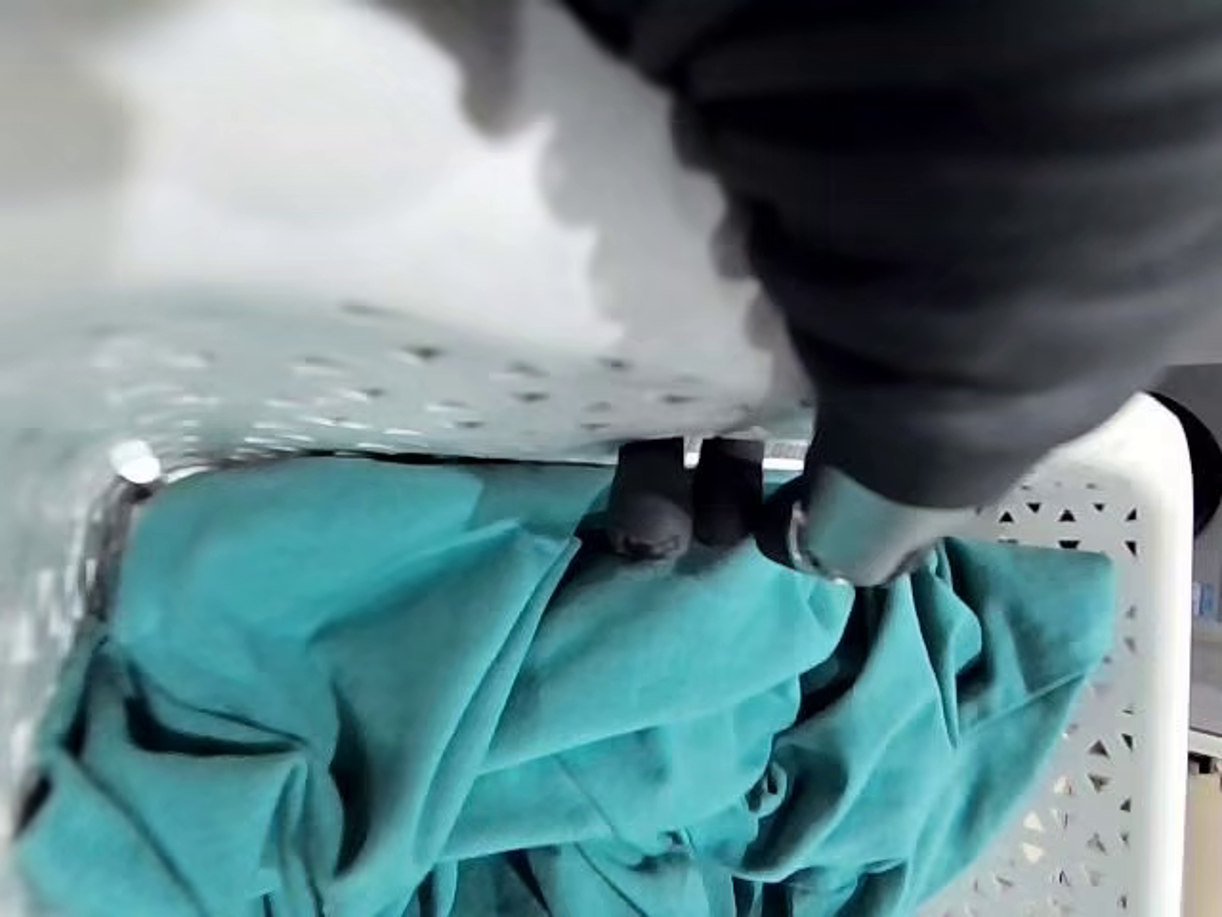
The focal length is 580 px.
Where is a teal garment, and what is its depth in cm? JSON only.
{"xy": [363, 696], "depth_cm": 12.0}
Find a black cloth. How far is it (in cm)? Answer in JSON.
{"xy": [978, 182], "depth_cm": 4.0}
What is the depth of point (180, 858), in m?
0.113
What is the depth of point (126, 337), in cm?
7.0
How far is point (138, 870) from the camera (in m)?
0.111
